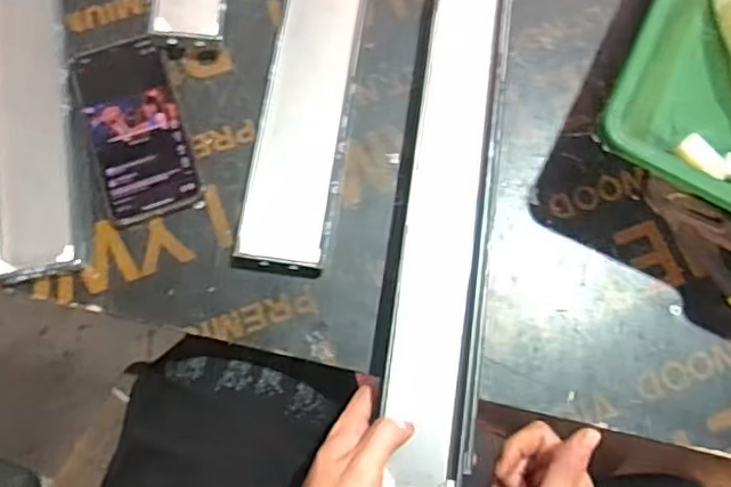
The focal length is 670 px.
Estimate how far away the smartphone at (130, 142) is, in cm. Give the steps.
Opposite edges: (111, 45), (161, 216)
Real size parallel to the image plane ≈ 14.5 cm
Size in pixels = √((161 - 111)² + (216 - 45)²) = 178 px
Depth = focal length × real size / size in pixels = 670 × 14.5 / 178 = 54.6 cm
